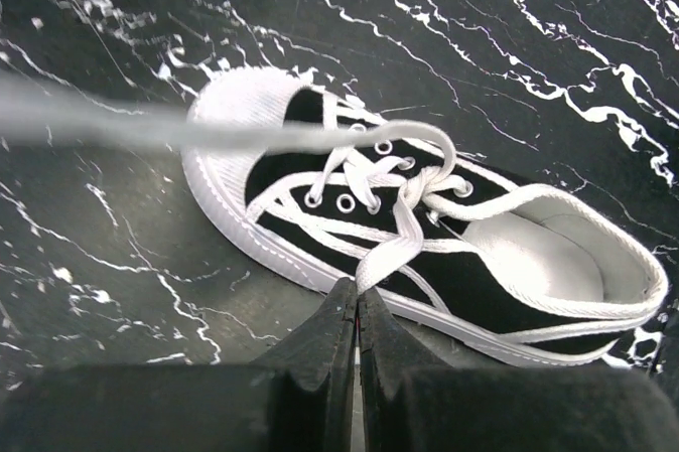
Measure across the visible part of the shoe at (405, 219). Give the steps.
Real size ≈ 20.2 cm
Edges: (221, 150), (653, 314)
Size in pixels = sqrt((653 - 221)^2 + (314 - 150)^2) = 462 px
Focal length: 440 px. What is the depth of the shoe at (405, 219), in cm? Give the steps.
Depth = focal length * real size / size in pixels = 440 * 20.2 / 462 = 19.2 cm
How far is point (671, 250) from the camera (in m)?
0.290
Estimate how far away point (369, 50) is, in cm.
28.1
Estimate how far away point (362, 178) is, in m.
0.200
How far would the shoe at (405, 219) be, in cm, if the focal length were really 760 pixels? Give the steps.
Depth = focal length * real size / size in pixels = 760 * 20.2 / 462 = 33.2 cm
